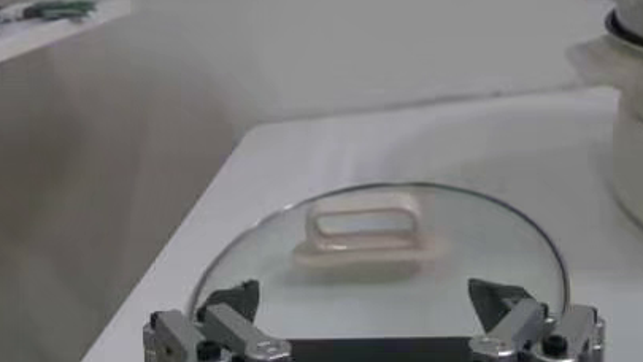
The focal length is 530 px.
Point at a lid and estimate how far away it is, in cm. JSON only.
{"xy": [362, 259], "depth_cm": 39.5}
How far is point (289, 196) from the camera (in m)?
0.568
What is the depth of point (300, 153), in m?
0.667
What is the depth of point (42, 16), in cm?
53.8
